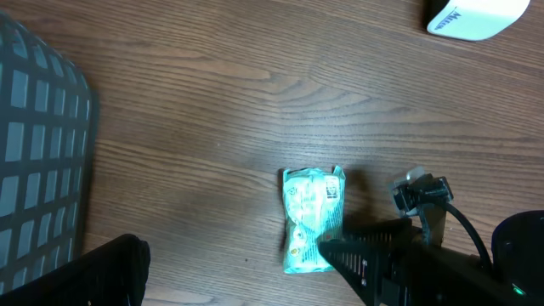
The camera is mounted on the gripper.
| the pale green packet @ (314, 187) horizontal side vs hand | right |
| pre-approach TCP alignment for the grey slatted basket @ (48, 98) (mm; count right and up as positive) | [-175, 17] |
| the grey slatted basket @ (48, 98) forward separation from the jaw tips along the tool axis (mm) | 139 |
